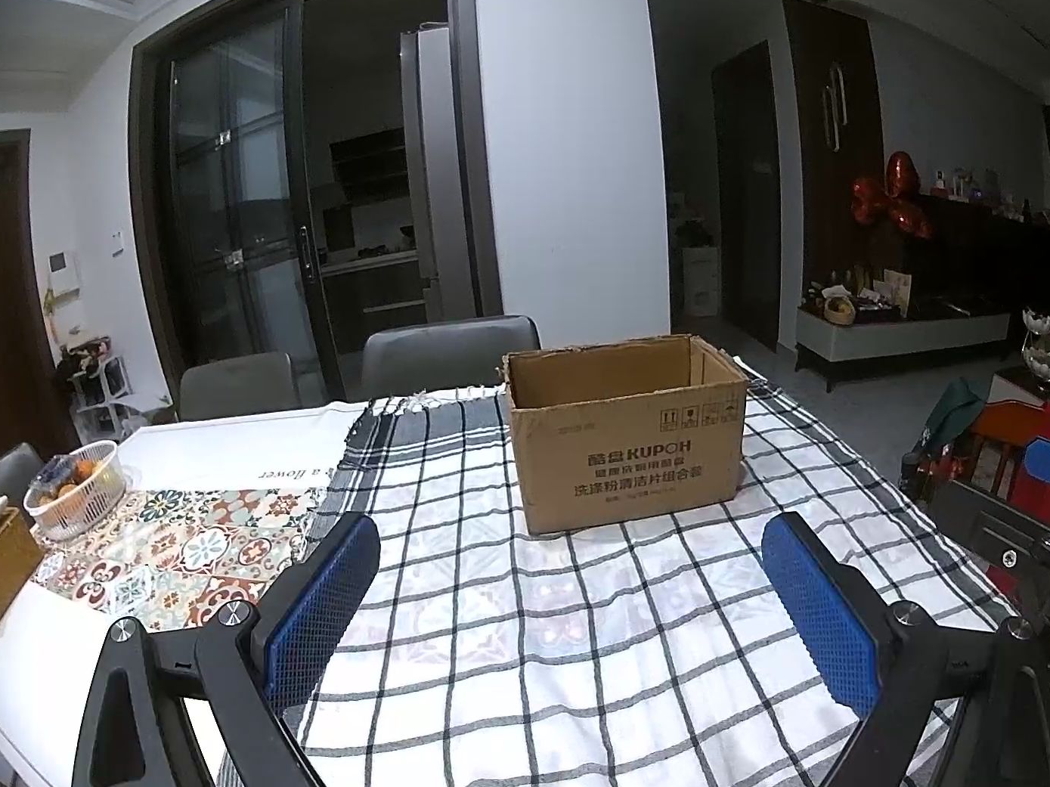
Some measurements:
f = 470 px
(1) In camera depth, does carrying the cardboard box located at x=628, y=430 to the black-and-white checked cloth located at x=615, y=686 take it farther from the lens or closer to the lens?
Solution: closer
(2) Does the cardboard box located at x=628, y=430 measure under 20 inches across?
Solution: yes
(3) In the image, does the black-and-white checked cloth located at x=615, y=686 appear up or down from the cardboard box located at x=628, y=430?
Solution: down
